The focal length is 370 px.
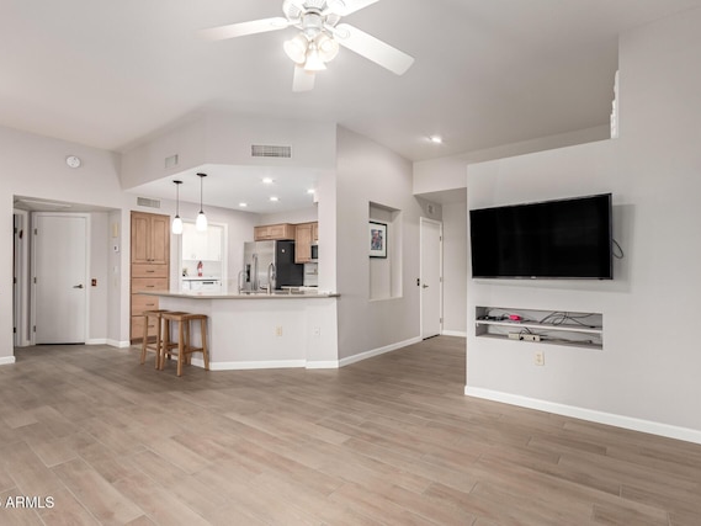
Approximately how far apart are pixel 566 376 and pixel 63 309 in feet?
24.1

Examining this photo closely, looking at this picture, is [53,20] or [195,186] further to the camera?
[195,186]

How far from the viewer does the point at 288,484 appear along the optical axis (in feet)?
7.01

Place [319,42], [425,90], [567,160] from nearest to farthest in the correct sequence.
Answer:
[319,42]
[567,160]
[425,90]

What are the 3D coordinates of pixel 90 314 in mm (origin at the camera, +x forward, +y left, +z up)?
(6416, 4351, -868)

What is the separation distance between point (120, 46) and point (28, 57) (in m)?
0.92

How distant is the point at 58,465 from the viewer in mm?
2366

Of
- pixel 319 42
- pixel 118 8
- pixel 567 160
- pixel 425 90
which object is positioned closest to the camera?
pixel 319 42

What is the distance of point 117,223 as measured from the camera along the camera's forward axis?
6208 mm

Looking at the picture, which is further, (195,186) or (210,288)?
(210,288)

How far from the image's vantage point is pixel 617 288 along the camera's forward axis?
289cm

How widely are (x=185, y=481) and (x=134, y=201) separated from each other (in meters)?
5.35

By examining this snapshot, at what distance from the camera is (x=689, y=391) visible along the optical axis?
2.59 metres

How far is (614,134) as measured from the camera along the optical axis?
10.1 ft

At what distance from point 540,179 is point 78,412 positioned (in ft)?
14.7

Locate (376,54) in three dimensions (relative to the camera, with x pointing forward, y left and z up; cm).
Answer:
(237, -17, 132)

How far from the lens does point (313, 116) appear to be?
14.6ft

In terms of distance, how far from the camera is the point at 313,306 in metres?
4.68

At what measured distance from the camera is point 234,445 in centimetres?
262

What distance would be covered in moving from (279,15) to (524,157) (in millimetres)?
2369

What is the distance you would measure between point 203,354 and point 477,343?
3.20 meters

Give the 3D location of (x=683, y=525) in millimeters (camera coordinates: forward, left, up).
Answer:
(1745, -1592, -1255)
